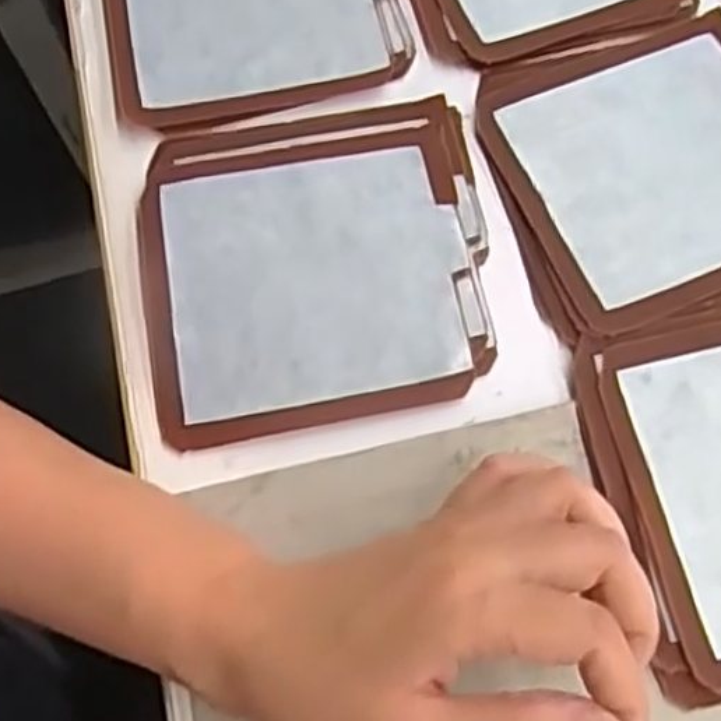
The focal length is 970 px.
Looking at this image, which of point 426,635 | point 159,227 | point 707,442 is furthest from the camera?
point 159,227

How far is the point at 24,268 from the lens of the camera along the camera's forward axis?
103.0 centimetres

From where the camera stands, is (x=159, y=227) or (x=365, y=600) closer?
(x=365, y=600)

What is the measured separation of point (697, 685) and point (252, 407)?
0.189 m

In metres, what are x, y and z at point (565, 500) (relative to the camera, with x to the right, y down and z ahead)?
(0.068, 0.045, 0.328)

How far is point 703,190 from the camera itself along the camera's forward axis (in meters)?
0.416

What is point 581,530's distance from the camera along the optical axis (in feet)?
1.048

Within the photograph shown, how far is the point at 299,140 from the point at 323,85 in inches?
1.17

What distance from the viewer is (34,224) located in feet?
3.652

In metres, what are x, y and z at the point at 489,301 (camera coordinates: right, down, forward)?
(0.054, -0.026, 0.406)

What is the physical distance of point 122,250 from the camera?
41.3cm

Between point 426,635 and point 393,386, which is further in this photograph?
point 393,386

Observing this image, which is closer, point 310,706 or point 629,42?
point 310,706

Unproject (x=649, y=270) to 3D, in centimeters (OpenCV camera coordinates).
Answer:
(12.1, -3.8, 40.1)

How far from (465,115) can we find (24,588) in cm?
26.2

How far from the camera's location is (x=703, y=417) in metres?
0.382

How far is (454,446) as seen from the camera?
38.4 centimetres

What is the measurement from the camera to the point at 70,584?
1.101ft

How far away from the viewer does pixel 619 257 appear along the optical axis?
1.322 ft

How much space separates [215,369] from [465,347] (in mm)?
101

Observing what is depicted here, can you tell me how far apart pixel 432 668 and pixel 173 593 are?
0.085 m

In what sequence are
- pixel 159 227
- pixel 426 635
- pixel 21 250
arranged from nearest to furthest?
pixel 426 635 < pixel 159 227 < pixel 21 250

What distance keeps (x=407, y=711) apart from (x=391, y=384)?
0.420ft
